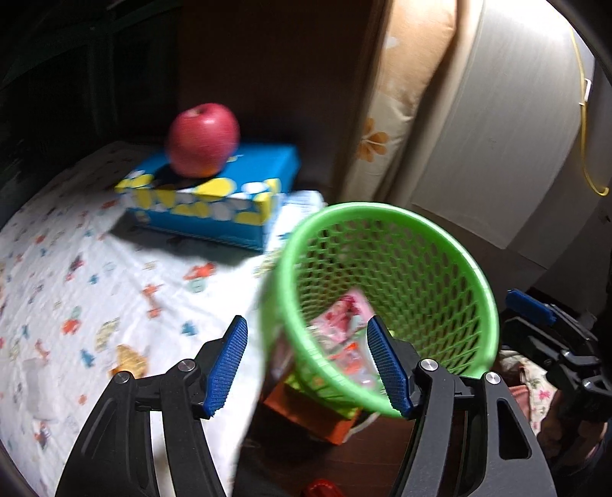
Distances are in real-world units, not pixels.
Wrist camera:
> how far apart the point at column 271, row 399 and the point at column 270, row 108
52.0 cm
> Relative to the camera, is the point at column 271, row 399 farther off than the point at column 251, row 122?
yes
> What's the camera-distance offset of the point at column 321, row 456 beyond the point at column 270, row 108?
26.3 cm
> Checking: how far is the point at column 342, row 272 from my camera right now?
38.0 cm
